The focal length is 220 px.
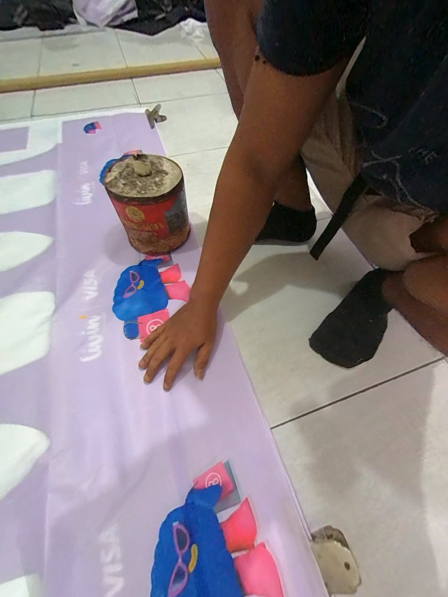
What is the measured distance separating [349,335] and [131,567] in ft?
1.552

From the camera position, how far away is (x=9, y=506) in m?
0.296

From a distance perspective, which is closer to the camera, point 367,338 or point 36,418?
point 36,418

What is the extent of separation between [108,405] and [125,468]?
9.5 centimetres

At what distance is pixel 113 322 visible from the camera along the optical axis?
1.407 feet

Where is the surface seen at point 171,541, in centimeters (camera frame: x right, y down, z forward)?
(-6.9, 31.8, 28.7)

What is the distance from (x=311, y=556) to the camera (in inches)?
11.14

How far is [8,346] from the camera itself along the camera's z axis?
0.400 meters

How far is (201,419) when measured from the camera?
0.360m

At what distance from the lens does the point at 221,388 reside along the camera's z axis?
388mm

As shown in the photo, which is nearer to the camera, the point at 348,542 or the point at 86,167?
the point at 348,542

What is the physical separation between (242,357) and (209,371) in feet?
0.219

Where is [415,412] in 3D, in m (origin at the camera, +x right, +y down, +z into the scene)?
(0.332, 0.196, 0.379)

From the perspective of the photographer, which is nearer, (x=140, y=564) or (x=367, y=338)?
(x=140, y=564)

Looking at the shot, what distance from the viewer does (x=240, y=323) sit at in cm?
44.8

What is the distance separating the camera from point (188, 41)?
4.973ft

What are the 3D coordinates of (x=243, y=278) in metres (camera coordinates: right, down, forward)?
(0.044, -0.046, 0.495)

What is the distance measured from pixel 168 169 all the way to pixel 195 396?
1.439ft

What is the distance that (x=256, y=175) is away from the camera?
29.3cm

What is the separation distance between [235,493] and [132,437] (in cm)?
17.2

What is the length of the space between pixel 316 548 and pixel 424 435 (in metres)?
0.244

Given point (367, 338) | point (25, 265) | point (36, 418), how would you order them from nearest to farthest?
point (36, 418)
point (367, 338)
point (25, 265)

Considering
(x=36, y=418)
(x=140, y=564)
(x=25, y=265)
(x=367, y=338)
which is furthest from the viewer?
(x=25, y=265)
